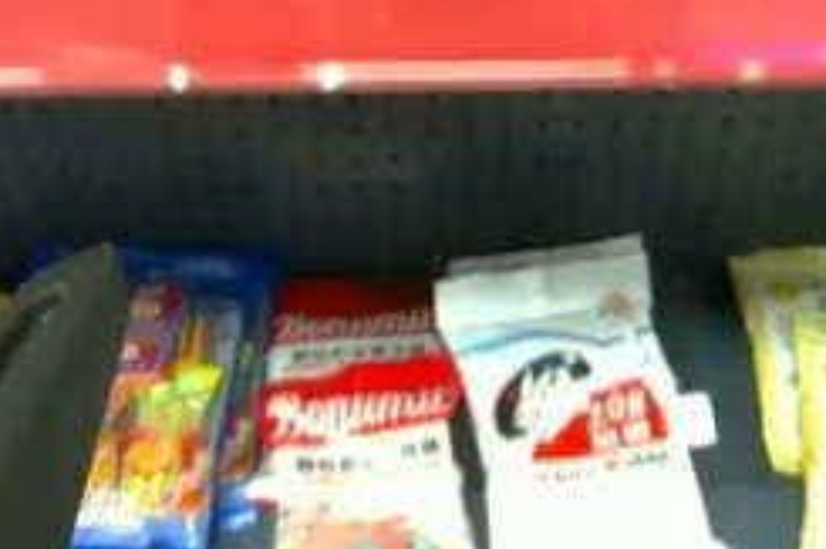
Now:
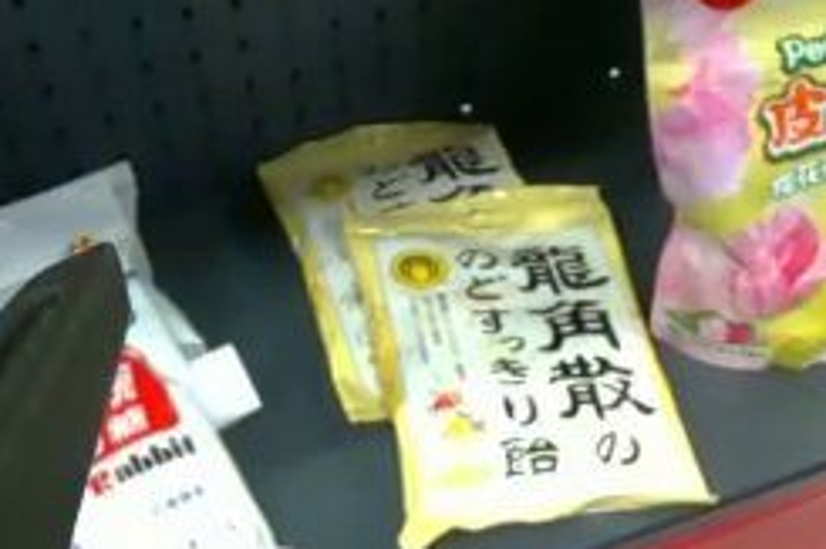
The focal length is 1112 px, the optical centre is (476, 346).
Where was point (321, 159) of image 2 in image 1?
[779, 267]
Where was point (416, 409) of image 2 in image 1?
out of view
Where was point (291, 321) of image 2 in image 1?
[737, 383]
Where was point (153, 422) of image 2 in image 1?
[651, 434]
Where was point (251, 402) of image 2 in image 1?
[710, 437]
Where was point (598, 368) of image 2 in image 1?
out of view
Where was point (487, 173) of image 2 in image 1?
out of view
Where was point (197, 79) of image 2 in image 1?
[709, 192]
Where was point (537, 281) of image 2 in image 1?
out of view
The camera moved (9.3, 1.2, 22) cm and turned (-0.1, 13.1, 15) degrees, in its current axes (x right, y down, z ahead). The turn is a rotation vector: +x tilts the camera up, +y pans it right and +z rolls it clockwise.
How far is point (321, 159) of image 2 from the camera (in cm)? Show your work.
In image 1: (779, 267)
Lens distortion: small
With the camera's turn undone = (779, 267) rotated by (0.1, -13.1, -15) degrees = (491, 227)
Disparity in x = 491 - 321 = 170 px
Pixels from centre = 491 - 476 = 15 px
Depth = (focal length · move right - pixels from centre · move ahead) / disparity = (1112 · 9.3 - 15 · 22) / 170 = (10341.6 - 330) / 170 = 10011.6 / 170 = 58.9 cm
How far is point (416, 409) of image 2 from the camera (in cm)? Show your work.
In image 1: out of view, so can't triangulate
Depth ≈ 47.0 cm
